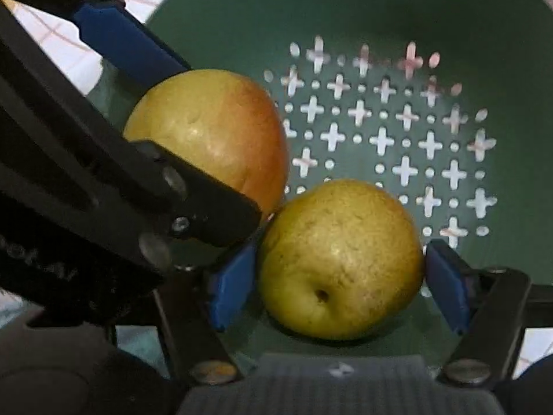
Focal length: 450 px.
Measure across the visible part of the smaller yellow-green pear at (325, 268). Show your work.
Actual size ~ 5.4 cm
Endpoints: (261, 301), (413, 225)
Apparent size = sqrt((413 - 261)**2 + (301 - 225)**2) = 170 px
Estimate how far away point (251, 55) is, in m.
0.237
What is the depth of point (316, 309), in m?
0.126
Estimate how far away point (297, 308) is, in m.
0.126
